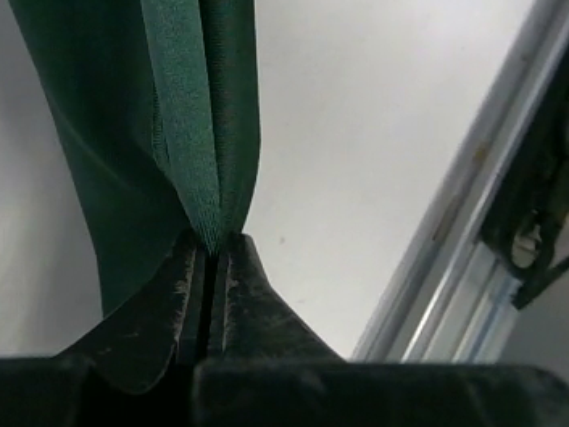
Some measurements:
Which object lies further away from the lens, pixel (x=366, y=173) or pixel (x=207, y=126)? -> pixel (x=366, y=173)
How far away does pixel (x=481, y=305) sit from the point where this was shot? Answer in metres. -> 0.38m
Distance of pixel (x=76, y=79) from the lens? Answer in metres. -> 0.16m
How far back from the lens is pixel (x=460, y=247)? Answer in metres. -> 0.35m
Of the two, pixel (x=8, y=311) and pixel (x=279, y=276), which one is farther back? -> pixel (x=279, y=276)
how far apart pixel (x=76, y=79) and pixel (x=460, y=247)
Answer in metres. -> 0.25m
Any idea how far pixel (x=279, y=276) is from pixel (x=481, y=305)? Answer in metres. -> 0.16m
